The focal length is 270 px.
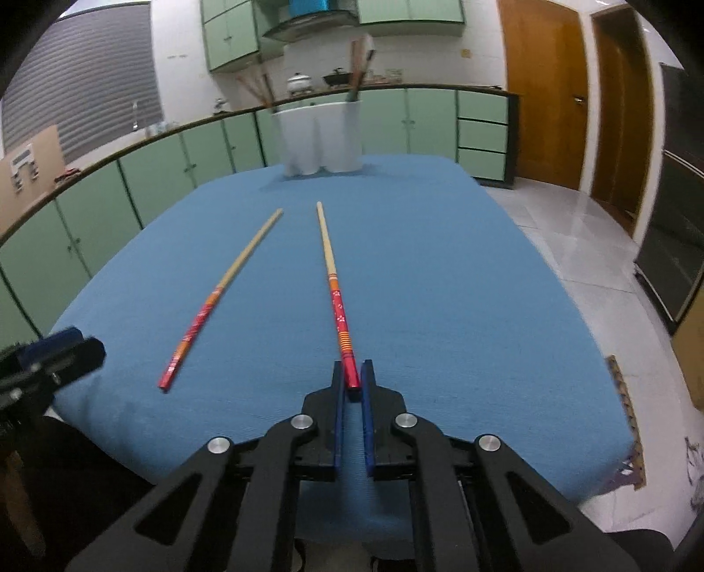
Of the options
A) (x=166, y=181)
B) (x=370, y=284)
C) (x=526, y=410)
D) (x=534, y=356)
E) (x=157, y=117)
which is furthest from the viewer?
(x=157, y=117)

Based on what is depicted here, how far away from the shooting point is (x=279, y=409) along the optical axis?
0.116 metres

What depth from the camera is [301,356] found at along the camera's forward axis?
139 millimetres

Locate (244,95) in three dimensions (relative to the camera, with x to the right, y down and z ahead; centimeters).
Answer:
(-119.4, -225.8, 218.0)

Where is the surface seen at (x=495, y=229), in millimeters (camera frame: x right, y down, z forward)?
(136, -66, 225)

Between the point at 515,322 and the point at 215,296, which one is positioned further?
the point at 215,296

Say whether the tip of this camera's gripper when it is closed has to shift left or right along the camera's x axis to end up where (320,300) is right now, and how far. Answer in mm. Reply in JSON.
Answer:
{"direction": "left", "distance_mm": 21}

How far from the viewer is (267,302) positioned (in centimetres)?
17.6

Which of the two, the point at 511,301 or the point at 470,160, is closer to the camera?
the point at 511,301

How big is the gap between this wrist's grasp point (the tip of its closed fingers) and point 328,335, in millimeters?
29

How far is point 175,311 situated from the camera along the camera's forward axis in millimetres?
180

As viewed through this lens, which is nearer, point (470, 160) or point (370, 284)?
point (370, 284)

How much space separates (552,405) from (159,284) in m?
0.316

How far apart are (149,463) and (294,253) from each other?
7.42 inches

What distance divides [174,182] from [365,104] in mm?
1451

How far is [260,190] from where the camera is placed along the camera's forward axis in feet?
1.278

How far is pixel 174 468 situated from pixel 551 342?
213 millimetres

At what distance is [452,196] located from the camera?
29.2 cm

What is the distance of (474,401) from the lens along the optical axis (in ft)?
0.355

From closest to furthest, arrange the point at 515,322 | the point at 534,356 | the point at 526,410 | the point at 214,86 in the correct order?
the point at 526,410, the point at 534,356, the point at 515,322, the point at 214,86

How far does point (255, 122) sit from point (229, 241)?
234.7 cm

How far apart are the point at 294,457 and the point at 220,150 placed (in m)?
2.176

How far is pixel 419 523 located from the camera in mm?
43

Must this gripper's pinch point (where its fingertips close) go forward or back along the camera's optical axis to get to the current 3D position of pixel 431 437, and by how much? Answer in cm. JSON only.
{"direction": "back", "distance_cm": 6.3}

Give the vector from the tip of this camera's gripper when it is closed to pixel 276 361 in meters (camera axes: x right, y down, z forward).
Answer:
(-0.042, -0.003, 0.009)

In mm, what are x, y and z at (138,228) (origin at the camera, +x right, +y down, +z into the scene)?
(-1226, -407, 1149)

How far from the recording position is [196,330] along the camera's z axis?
0.159 m
